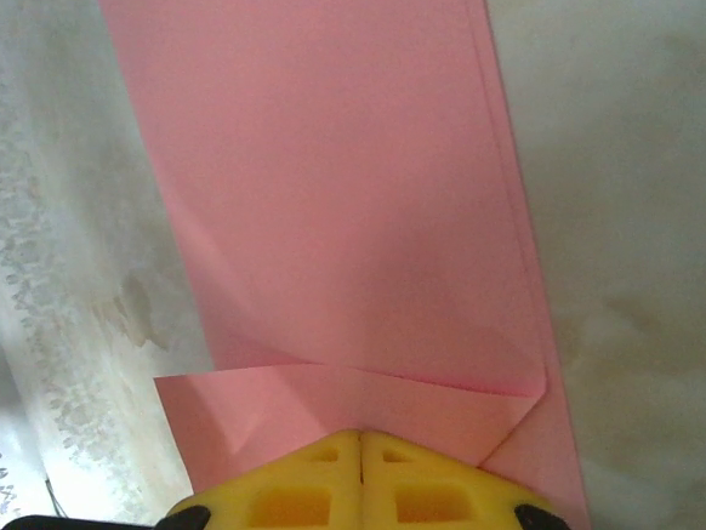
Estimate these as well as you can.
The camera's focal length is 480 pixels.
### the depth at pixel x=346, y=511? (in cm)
about 6.1 centimeters

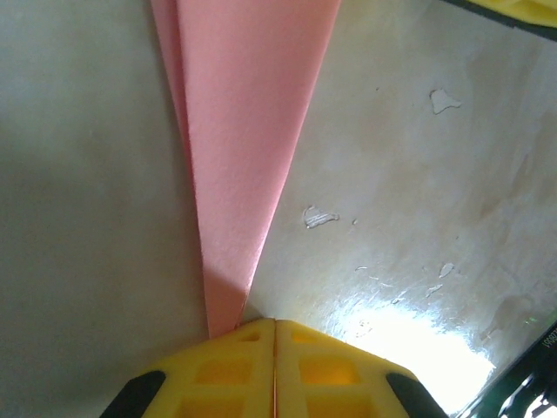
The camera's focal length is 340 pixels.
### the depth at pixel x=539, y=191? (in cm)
about 16.6 centimeters

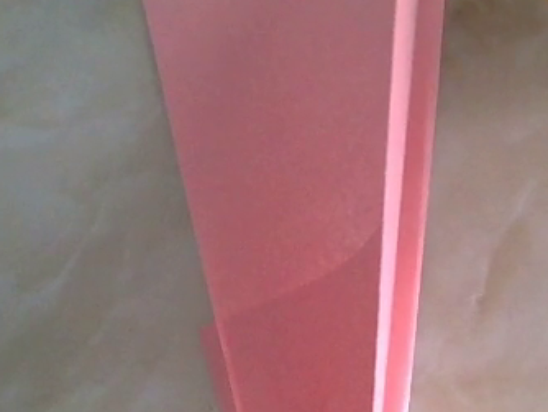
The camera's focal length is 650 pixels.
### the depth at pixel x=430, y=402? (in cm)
about 11.1 centimeters

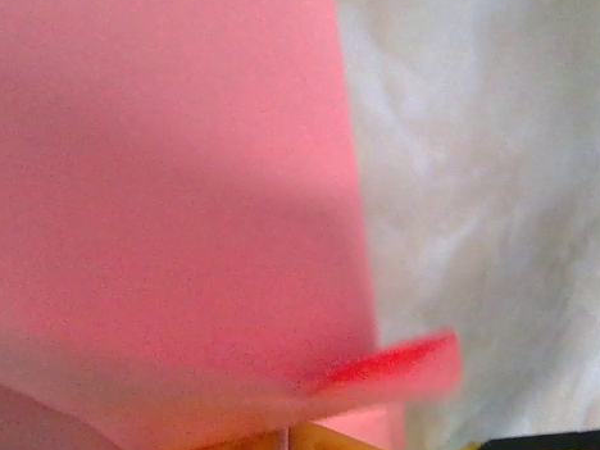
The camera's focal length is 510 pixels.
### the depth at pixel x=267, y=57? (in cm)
about 7.1 centimeters

